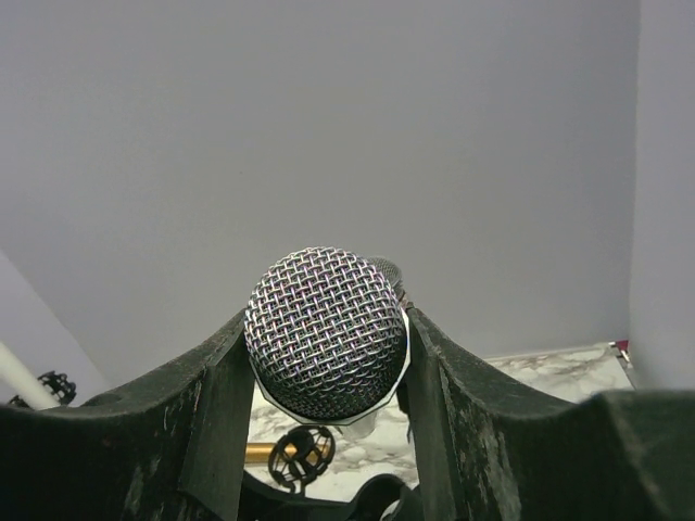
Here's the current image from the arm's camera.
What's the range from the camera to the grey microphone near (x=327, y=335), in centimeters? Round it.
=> 11
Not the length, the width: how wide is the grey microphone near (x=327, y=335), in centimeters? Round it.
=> 5
